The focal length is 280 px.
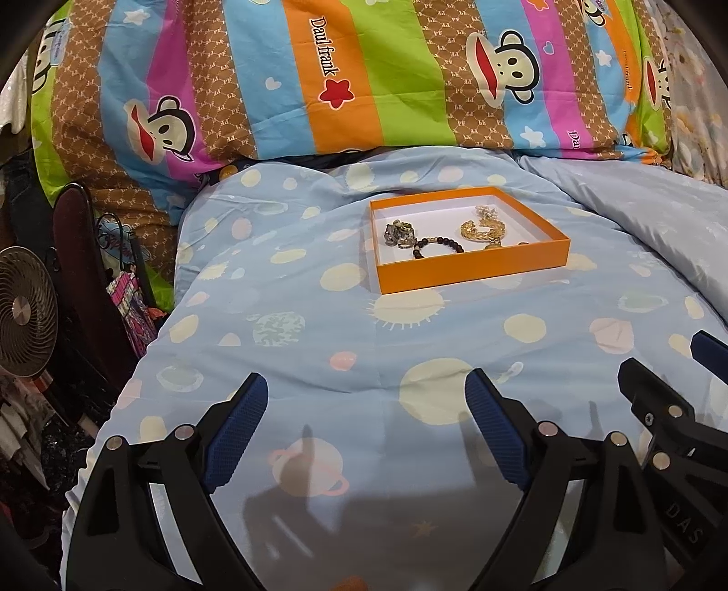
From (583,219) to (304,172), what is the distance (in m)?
0.51

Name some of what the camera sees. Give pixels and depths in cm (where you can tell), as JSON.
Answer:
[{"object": "bed", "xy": [319, 346], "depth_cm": 22.0}, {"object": "gold chain", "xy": [485, 230]}, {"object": "orange tray", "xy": [473, 273], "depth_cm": 24.5}]

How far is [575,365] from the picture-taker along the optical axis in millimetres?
146

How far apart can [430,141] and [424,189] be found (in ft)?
0.54

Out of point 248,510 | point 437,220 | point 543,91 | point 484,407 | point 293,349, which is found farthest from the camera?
point 543,91

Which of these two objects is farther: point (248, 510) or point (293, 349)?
point (293, 349)

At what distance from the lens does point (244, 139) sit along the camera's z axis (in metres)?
0.49

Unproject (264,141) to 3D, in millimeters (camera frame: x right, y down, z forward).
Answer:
(-208, -321, 495)

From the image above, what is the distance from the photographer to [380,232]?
1.235 feet

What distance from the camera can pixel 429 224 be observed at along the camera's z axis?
14.63 inches

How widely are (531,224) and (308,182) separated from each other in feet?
1.36

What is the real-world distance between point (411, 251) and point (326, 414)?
0.21 meters

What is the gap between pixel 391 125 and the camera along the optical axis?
474mm

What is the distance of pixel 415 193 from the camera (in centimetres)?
42.9

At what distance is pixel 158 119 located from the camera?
0.38 metres

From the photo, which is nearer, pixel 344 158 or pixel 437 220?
pixel 437 220

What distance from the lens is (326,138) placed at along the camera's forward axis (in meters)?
0.48

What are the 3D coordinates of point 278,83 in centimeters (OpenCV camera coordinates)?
(-17.1, -42.2, 42.3)
